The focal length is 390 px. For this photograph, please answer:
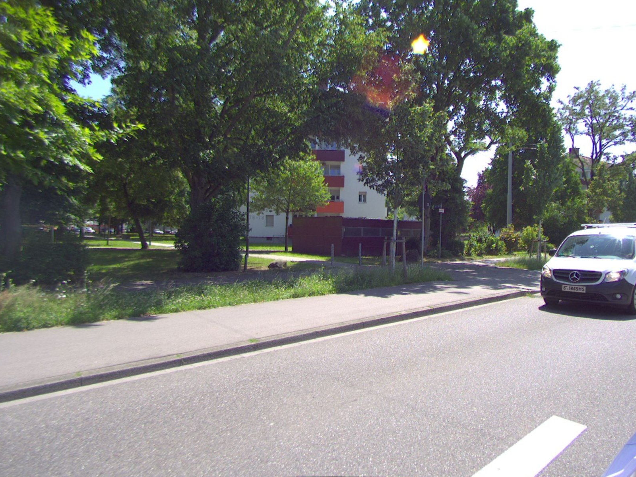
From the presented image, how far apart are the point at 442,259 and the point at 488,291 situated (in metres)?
10.4

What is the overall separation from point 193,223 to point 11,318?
7.94 m

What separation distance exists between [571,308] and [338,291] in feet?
16.7

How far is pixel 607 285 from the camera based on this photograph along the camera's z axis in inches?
296

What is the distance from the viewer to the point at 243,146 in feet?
42.9

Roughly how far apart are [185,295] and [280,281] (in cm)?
306

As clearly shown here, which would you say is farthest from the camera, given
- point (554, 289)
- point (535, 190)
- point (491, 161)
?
point (491, 161)

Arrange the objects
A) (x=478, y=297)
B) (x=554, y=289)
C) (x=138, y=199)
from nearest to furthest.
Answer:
(x=554, y=289)
(x=478, y=297)
(x=138, y=199)

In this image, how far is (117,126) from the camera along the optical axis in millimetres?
7126

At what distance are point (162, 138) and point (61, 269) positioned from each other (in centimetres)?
494

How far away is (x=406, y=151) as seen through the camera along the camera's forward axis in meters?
11.4

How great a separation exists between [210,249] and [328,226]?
34.9 feet

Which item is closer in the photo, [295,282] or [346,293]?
[346,293]

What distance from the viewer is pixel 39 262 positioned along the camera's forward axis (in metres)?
9.78

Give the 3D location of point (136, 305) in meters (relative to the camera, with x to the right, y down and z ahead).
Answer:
(-3.19, 1.13, 7.09)

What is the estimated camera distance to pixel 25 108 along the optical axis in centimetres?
572

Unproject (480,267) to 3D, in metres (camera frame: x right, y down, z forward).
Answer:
(6.93, 1.19, 16.55)

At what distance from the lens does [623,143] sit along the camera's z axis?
3375cm

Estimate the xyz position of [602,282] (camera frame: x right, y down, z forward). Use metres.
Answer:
(5.64, 0.84, 7.62)

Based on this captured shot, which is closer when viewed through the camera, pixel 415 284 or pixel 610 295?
pixel 610 295

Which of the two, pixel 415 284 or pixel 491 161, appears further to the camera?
pixel 491 161

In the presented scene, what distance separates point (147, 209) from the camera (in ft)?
91.2

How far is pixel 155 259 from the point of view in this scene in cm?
1946
